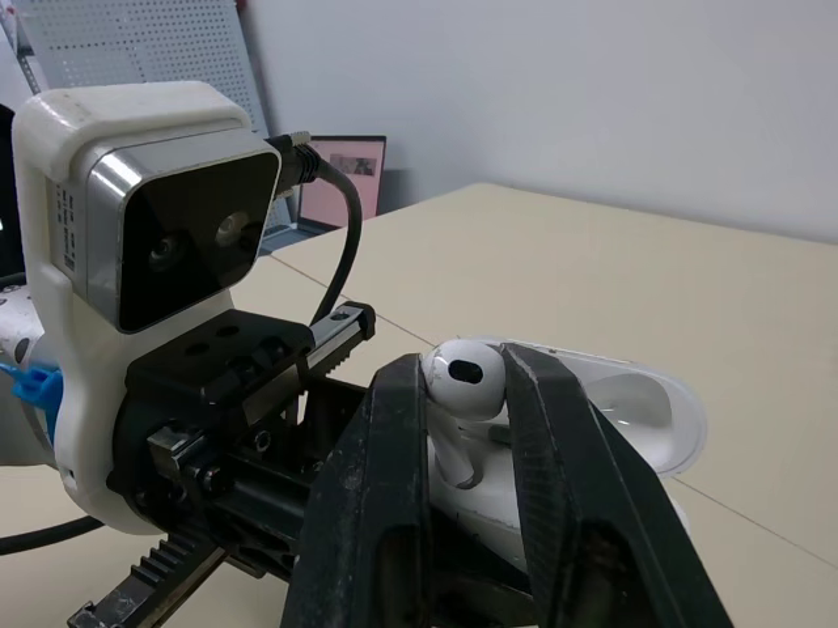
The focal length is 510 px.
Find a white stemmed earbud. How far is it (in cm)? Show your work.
Pixel: (464, 372)
Opposite edges: (463, 340), (463, 487)
Size in pixels = 487 − 340 = 147 px
Real size ≈ 2.7 cm
Depth = focal length × real size ÷ size in pixels = 510 × 2.7 ÷ 147 = 9.4 cm
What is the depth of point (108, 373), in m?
0.122
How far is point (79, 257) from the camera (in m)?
0.100
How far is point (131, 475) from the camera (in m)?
0.124
